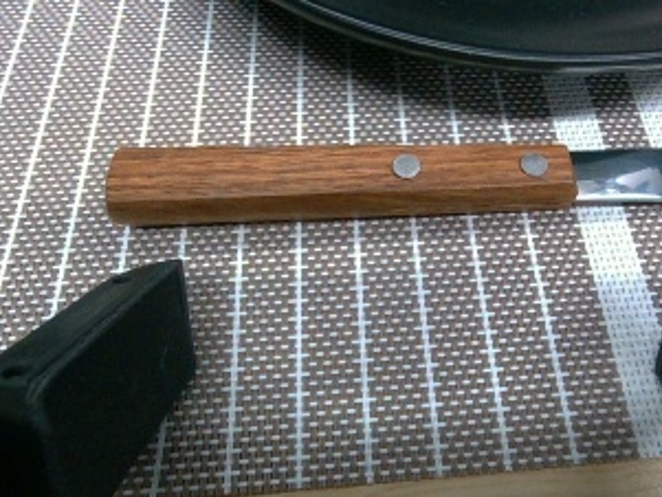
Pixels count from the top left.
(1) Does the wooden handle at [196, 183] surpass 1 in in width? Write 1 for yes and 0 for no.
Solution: 0
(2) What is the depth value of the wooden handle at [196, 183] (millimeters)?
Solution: That's 97 mm.
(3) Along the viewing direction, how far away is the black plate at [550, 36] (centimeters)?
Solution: Maybe 10.4 cm.
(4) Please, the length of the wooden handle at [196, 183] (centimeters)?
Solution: 9.6 cm, roughly.
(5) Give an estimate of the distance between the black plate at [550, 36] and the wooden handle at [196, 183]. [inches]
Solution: I get 3.2 in.
